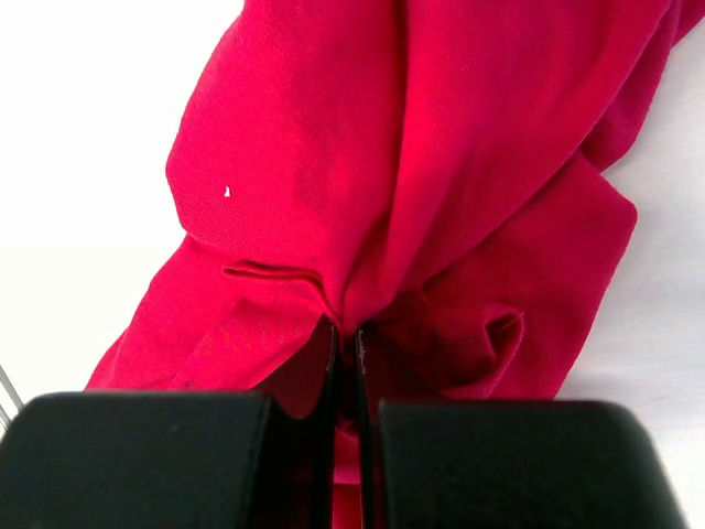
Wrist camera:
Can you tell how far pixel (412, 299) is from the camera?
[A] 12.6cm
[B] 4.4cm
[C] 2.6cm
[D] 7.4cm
A
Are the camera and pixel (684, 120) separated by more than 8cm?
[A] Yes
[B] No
A
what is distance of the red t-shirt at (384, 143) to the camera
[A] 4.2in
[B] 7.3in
A
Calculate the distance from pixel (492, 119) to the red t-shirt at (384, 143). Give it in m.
0.027m.
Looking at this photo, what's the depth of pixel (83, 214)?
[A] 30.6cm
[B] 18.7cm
B
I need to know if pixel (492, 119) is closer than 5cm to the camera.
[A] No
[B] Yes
A
